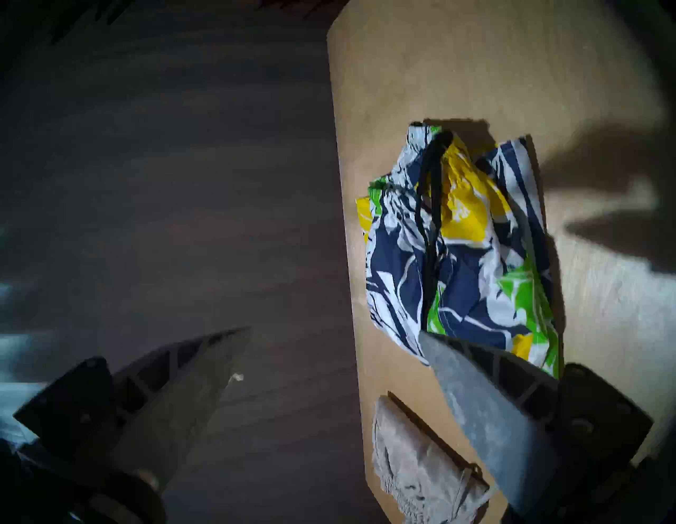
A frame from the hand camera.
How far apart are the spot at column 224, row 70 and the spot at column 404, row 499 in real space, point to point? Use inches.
49.2 in
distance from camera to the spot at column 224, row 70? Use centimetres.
79.3 cm
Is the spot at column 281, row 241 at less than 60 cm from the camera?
no
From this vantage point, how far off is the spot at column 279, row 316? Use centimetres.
104.2 cm
